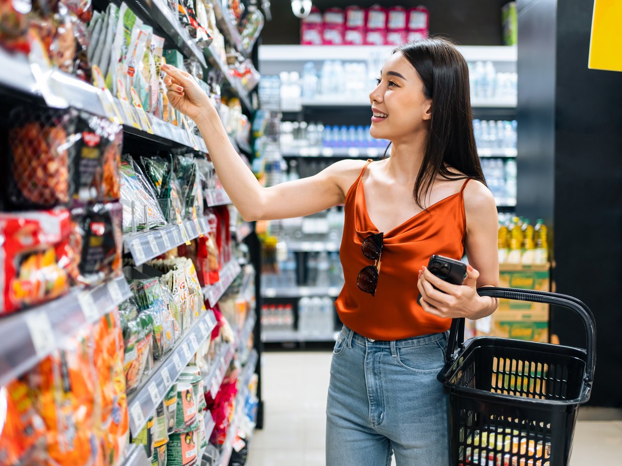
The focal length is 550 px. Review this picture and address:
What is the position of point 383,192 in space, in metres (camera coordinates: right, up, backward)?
(0.21, 0.11, -1.56)

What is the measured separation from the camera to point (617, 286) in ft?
12.2

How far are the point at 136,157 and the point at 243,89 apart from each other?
1342mm

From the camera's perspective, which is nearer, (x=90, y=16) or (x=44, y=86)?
(x=44, y=86)

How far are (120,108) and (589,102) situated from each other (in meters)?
3.51

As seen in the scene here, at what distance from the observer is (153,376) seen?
50.4 inches

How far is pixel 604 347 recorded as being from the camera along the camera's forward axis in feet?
12.3

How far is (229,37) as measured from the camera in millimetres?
2627

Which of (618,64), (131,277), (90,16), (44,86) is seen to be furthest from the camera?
(618,64)

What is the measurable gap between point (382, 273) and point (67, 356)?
87 cm

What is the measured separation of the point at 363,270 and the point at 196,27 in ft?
3.25

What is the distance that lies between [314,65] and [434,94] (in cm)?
455

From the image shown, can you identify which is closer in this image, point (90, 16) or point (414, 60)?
point (90, 16)

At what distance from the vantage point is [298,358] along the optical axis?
5.23 metres

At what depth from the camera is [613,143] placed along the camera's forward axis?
3685 mm

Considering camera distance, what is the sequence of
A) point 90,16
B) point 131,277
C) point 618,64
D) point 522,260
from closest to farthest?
point 90,16 < point 131,277 < point 618,64 < point 522,260

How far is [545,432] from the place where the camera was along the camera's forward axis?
45.5 inches

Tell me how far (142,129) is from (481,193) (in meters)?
0.87

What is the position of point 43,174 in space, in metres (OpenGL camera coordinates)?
(-0.37, 0.08, -0.76)

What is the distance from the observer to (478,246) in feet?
4.86

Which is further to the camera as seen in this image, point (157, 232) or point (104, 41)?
point (157, 232)

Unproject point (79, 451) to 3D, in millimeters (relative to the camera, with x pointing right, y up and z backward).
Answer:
(-316, -298, -756)

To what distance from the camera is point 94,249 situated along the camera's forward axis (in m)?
0.84
